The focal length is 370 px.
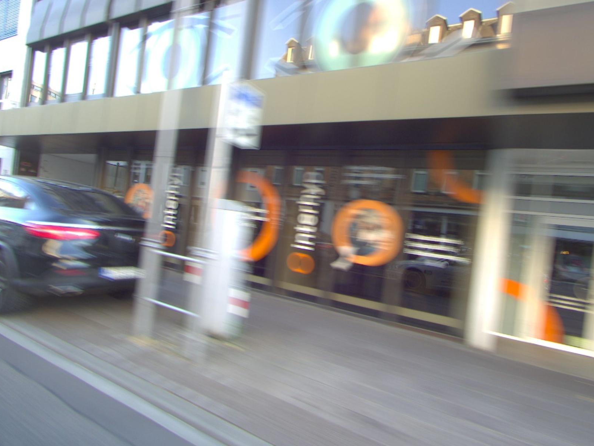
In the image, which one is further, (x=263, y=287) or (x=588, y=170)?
(x=263, y=287)

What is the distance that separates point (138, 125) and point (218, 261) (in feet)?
14.6

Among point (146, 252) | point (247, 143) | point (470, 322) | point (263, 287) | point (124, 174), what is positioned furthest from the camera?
point (124, 174)

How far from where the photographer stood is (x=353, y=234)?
6752 millimetres

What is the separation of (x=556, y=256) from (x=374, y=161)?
10.1 metres

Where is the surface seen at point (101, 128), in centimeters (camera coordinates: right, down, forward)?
(-436, -204, 822)

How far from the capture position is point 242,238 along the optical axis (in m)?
4.68

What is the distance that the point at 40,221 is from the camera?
4.21m

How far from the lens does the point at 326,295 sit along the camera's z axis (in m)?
6.87

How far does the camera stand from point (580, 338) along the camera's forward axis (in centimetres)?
747

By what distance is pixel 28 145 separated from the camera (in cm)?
1366

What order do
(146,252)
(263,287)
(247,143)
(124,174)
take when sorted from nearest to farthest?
(146,252), (247,143), (263,287), (124,174)

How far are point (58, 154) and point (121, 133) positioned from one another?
8.59 m

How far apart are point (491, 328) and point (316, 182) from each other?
398 centimetres

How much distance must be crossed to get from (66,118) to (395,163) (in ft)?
26.1

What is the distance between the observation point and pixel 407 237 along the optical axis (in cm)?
622

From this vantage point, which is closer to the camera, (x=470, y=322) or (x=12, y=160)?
(x=470, y=322)

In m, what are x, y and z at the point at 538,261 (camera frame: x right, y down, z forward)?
(4.27, 0.65, 6.48)

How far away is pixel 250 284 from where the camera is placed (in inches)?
339

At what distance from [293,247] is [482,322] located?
3.94 m

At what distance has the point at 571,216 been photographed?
20.7ft

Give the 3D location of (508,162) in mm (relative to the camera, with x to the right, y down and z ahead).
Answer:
(3193, -870, 5577)

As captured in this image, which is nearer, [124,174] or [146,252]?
[146,252]
